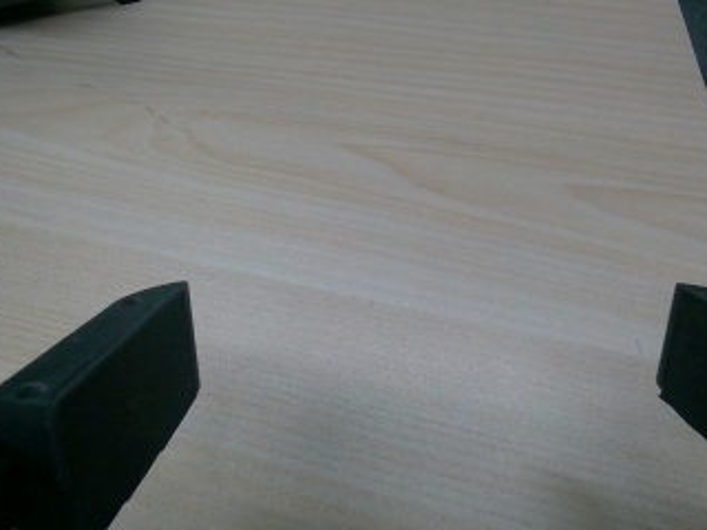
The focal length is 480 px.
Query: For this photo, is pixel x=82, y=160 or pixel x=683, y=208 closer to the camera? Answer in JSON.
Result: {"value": "pixel x=683, y=208"}
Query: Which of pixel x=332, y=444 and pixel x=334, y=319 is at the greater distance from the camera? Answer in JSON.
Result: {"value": "pixel x=334, y=319"}
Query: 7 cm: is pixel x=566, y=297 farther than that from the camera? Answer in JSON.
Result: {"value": true}
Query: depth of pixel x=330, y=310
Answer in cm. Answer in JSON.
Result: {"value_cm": 16.5}
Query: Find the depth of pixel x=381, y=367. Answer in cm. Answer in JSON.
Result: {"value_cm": 15.0}
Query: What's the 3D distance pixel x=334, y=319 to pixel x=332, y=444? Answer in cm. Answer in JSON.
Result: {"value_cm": 4.2}
